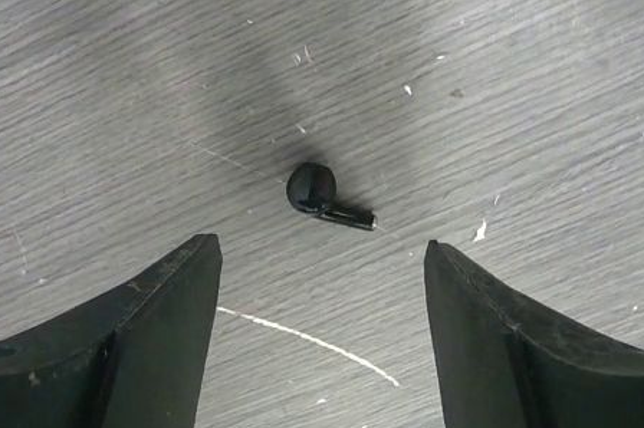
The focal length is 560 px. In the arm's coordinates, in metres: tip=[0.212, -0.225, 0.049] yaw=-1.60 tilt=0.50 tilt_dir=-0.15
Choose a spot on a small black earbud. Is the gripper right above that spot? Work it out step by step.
Small black earbud: pixel (314, 185)
Where the gripper would land: (314, 206)
Offset right in the image: about 0.000 m
Offset up in the image: about 0.006 m
Image right, in the arm's axes = (cos(yaw), sin(yaw)) = (cos(-1.60), sin(-1.60)) = (-0.029, -1.000)
Image up, in the arm's axes = (-sin(yaw), cos(yaw)) = (1.000, -0.029)
Move = offset right * image right + offset up * image up = 0.000 * (-0.029, -1.000) + 0.006 * (1.000, -0.029) = (0.006, 0.000) m
Target = tip + move = (0.212, -0.225) + (0.006, 0.000) = (0.218, -0.225) m
Distance to move = sqrt(0.006^2 + 0.000^2) = 0.006 m
Lined up (within 0.02 m)? 0.006 < 0.02, so yes
